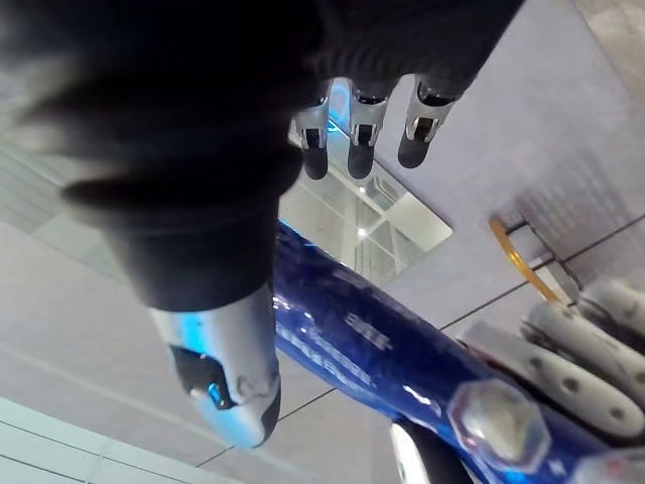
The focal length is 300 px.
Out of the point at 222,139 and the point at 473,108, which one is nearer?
the point at 222,139

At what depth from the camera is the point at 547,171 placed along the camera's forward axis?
499 mm

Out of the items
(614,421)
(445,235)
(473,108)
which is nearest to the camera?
(614,421)

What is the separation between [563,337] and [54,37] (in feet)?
0.454

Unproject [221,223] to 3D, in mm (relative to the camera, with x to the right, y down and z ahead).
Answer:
(-16, -5, 54)

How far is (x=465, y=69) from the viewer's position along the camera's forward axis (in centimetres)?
8.0

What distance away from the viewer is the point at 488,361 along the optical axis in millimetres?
94

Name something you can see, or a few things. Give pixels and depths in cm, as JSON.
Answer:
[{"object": "tube", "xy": [383, 344], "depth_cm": 9.8}]

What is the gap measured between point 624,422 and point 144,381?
3.467ft

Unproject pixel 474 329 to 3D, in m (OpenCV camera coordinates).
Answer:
(0.051, 0.024, 0.096)

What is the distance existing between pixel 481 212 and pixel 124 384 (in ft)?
3.461

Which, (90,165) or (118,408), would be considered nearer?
(90,165)

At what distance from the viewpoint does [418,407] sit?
91 mm

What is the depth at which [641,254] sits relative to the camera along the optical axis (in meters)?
0.585

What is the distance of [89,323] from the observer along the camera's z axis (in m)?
0.759

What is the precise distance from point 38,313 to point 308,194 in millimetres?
743

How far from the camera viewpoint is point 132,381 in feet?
2.959

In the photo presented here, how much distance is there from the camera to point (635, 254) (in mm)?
586
